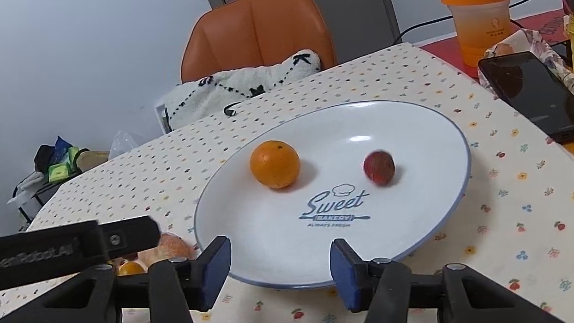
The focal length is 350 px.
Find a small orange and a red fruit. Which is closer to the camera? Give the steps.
Small orange: pixel (275, 162), depth: about 28.6 cm
Red fruit: pixel (378, 164), depth: about 25.0 cm
Depths: 25.0 < 28.6
Closer to the camera: red fruit
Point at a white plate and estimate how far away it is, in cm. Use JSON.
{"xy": [280, 235], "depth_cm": 25.5}
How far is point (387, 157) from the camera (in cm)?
25.1
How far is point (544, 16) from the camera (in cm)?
45.7
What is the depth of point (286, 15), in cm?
89.1
